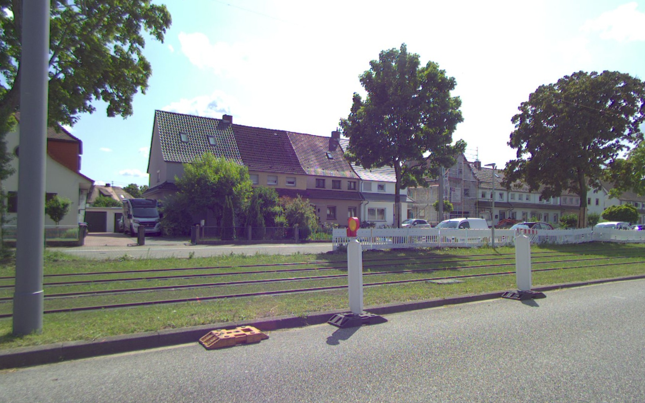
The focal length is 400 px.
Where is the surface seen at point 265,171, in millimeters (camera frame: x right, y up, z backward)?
(-5195, 2570, -35804)

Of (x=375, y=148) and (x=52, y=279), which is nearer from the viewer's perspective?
(x=52, y=279)

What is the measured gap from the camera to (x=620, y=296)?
25.8 ft

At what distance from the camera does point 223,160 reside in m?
29.1

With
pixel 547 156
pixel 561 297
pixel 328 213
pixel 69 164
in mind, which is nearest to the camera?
pixel 561 297

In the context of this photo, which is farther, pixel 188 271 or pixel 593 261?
pixel 593 261

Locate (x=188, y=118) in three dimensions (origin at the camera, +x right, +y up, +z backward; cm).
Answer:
(-1232, 731, -3571)

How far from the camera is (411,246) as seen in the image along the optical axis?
61.8 feet

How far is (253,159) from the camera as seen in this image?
36.0m

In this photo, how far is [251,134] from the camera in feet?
127

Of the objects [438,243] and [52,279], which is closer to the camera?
[52,279]

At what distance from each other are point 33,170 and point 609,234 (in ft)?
117

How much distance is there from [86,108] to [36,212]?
1072 cm

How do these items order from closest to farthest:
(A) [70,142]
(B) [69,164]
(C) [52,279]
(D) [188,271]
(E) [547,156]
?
(C) [52,279], (D) [188,271], (B) [69,164], (A) [70,142], (E) [547,156]

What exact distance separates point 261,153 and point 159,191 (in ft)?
33.1

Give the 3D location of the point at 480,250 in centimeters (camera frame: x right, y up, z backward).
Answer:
(733, -218, -1879)

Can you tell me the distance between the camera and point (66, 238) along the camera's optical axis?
18829 millimetres

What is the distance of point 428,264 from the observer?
12.5 metres

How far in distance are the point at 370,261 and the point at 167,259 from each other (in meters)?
6.60

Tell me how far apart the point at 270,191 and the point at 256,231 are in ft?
13.5

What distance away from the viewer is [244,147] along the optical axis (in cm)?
3671

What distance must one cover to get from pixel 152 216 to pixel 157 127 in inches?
359

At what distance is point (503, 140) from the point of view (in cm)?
3244
